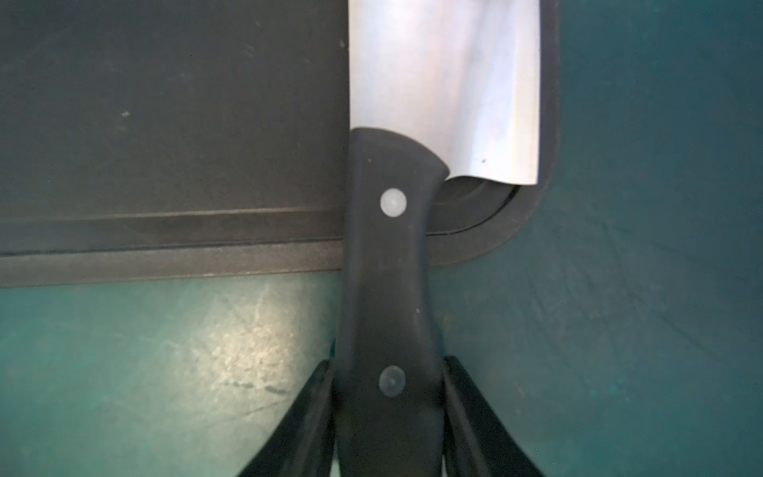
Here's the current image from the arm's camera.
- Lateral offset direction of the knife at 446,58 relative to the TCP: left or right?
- right
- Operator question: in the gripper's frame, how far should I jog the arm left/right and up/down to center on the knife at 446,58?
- It's 0.9 in right and 3.8 in up in the gripper's frame.
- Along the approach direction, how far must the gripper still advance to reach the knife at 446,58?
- About 1.7 in along the axis.
